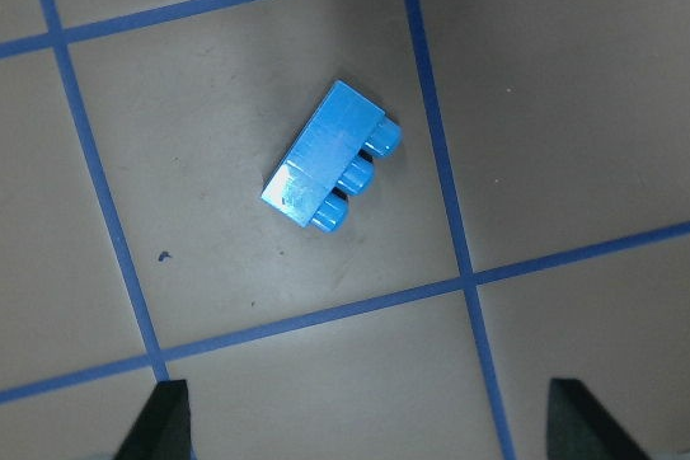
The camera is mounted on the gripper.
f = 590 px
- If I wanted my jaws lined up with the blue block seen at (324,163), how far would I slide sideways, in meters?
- Left 0.015 m
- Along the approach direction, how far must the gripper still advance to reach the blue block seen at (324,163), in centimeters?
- About 23.0 cm
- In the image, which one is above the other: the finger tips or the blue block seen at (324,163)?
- The blue block seen at (324,163)
